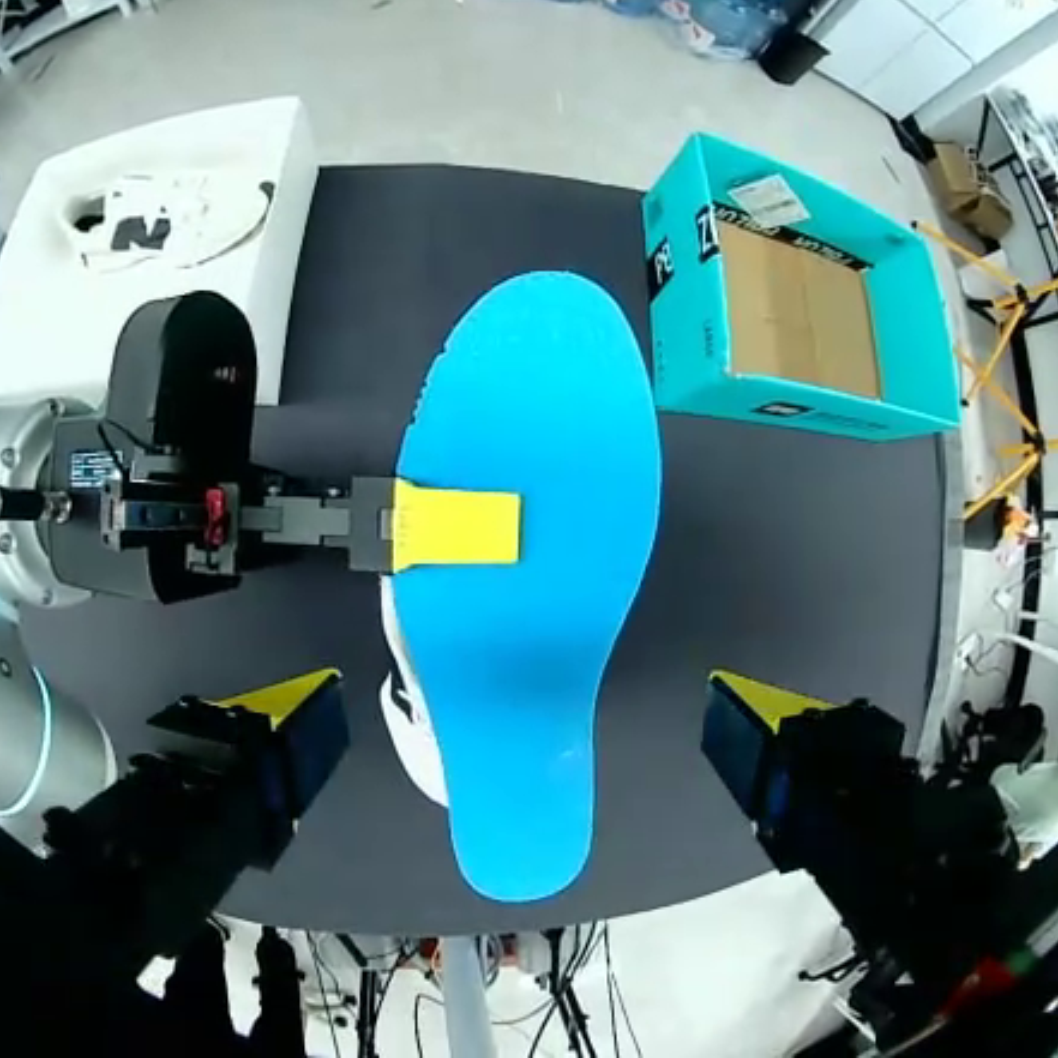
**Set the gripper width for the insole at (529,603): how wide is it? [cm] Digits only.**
8.0

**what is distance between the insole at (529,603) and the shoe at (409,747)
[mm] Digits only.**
365

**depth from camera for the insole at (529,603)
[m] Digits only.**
0.161

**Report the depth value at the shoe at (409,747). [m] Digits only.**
0.437

